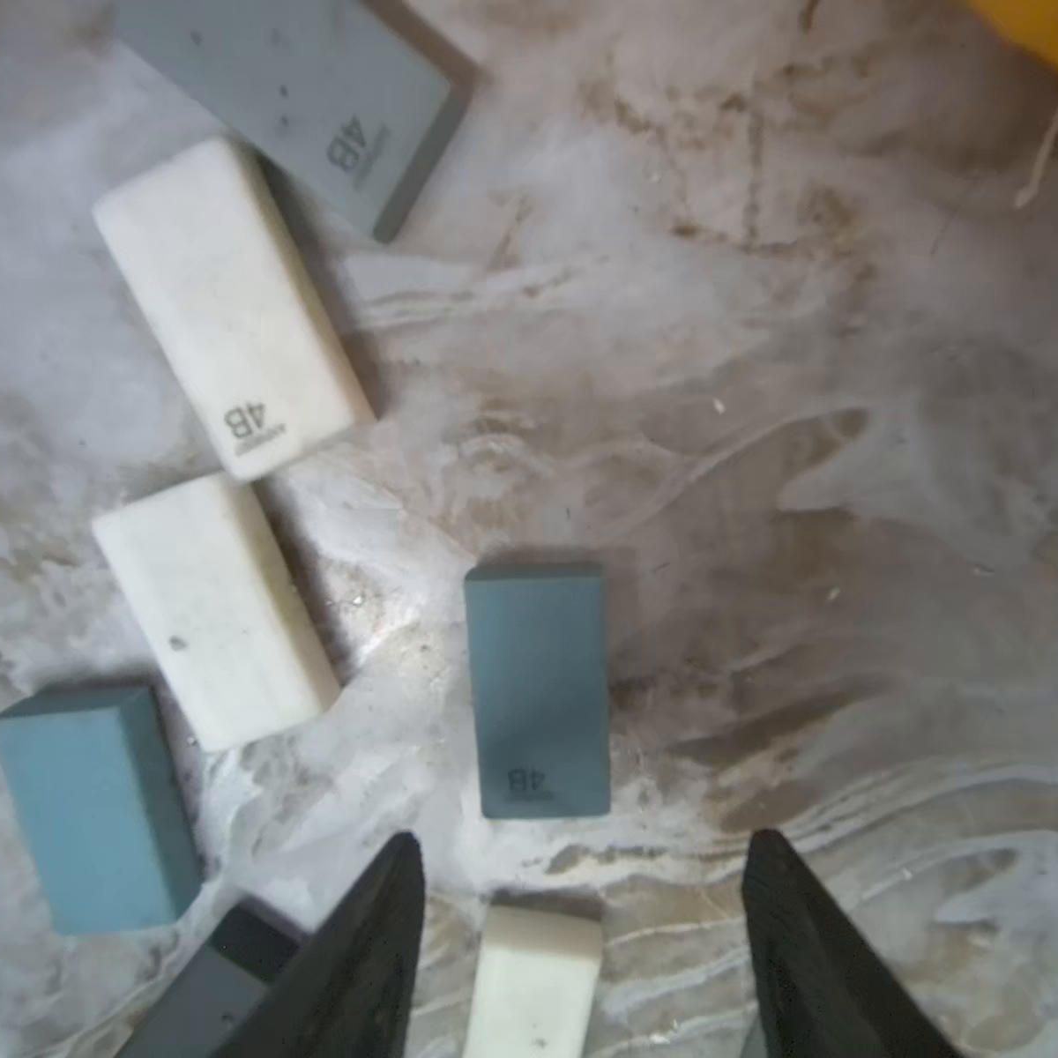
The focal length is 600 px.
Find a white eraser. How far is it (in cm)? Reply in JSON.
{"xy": [532, 980], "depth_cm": 11.9}
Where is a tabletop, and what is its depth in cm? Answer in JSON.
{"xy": [1036, 549], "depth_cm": 11.1}
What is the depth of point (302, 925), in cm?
12.8
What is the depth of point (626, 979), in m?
0.131
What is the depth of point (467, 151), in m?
0.096
